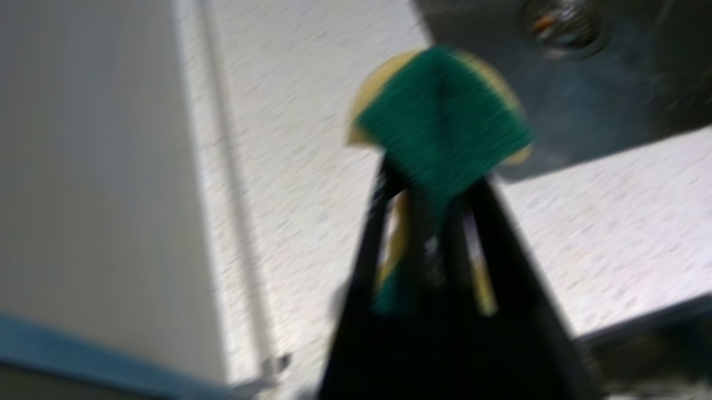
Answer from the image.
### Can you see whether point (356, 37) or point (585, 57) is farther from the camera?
Point (585, 57)

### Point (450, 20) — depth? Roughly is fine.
683 mm

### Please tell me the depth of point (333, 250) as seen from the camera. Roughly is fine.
317 mm

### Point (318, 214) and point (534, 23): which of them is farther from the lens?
Point (534, 23)

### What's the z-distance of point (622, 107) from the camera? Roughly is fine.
614 mm

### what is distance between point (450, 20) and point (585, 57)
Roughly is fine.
180 mm

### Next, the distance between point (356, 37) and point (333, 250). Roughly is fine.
170 mm

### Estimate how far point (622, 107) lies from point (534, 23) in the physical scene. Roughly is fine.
163 mm

